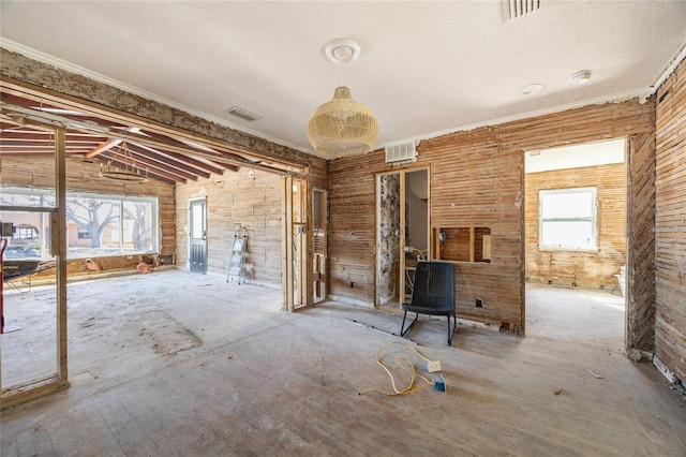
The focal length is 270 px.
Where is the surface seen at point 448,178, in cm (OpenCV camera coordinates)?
(152, -72, 388)

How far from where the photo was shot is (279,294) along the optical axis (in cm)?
566

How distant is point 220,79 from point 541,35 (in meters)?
2.64

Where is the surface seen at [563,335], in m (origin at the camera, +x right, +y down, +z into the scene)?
(2.78, 1.35, 3.42)

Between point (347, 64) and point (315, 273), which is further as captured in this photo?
point (315, 273)

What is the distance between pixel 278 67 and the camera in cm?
233

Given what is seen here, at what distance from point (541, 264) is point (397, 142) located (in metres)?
4.96

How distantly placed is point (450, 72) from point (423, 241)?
140 inches

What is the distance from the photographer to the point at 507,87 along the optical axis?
269 centimetres

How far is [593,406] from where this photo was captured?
2.06m

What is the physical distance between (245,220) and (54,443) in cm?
576

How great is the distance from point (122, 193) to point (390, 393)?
926 cm

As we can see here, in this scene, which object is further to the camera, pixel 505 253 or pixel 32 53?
pixel 505 253

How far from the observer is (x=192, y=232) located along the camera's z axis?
28.6 feet

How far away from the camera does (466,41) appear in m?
1.99

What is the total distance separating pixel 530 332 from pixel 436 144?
9.30 feet

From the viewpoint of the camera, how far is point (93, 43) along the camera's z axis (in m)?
2.02

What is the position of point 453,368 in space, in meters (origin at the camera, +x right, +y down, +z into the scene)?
(1.07, 1.35, 2.62)

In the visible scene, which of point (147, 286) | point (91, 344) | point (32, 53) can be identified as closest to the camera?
point (32, 53)

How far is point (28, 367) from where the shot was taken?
259 cm

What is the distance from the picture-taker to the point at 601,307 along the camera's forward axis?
460cm

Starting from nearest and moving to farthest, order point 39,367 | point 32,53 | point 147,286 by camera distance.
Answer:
point 32,53 < point 39,367 < point 147,286
